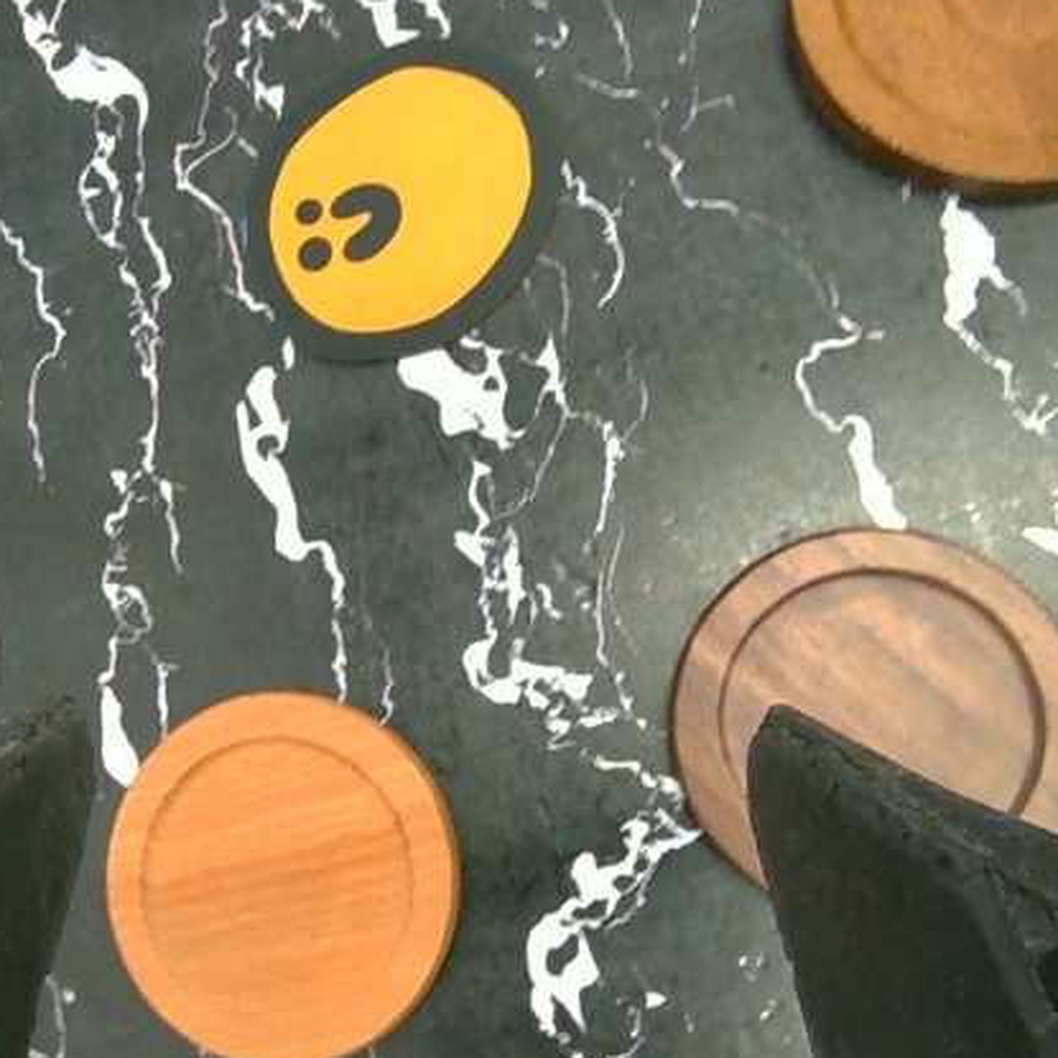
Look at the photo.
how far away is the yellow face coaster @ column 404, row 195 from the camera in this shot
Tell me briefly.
That's 28.9 cm.

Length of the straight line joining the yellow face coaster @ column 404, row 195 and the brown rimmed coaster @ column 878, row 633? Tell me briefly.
Around 16.2 cm.

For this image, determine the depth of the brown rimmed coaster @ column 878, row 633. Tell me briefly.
I'd estimate 24.9 cm.

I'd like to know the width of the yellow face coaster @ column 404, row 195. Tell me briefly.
8.5 cm, roughly.

